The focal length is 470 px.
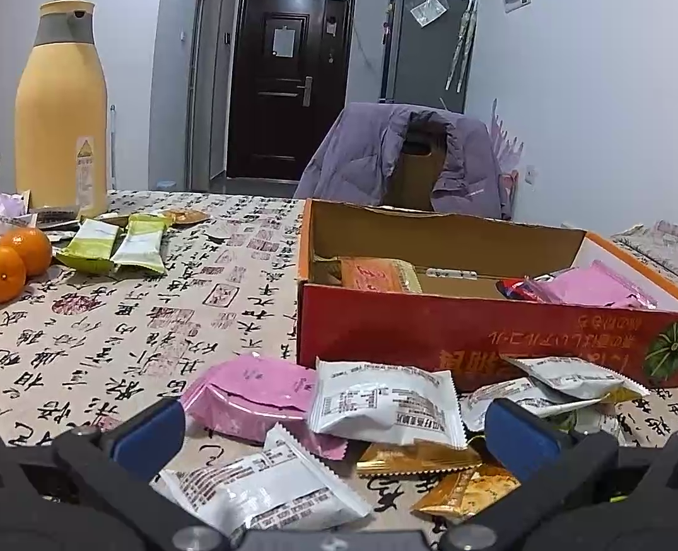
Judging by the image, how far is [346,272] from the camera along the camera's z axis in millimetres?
377

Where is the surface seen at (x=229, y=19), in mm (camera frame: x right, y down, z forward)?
(-1070, -2523, 4067)

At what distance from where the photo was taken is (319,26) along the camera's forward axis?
171.44 inches

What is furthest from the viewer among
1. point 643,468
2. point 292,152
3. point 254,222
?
point 292,152

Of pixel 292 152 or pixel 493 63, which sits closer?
pixel 493 63

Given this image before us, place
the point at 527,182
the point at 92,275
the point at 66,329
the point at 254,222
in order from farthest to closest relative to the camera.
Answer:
the point at 527,182, the point at 254,222, the point at 92,275, the point at 66,329

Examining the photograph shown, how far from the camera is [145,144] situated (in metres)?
2.60

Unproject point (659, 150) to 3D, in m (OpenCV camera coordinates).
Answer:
(0.926, -0.368, 1.104)

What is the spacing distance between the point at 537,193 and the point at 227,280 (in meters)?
1.81

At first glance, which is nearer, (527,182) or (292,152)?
(527,182)

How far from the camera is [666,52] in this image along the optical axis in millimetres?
1019

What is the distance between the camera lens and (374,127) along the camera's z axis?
129.9 centimetres

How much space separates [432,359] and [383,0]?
490.7 cm

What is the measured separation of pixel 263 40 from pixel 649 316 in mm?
4867

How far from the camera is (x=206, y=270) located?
1.506 ft

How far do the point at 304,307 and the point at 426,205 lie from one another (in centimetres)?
115.0

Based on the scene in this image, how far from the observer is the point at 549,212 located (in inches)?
71.02

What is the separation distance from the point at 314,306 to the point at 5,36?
3.34 metres

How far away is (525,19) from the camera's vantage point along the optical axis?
2.01 m

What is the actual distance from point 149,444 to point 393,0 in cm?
335.5

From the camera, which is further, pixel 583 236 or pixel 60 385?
pixel 583 236

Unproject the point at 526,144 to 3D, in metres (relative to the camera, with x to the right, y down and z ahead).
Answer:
(0.882, -0.621, 2.040)

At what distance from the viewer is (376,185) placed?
1.31 metres
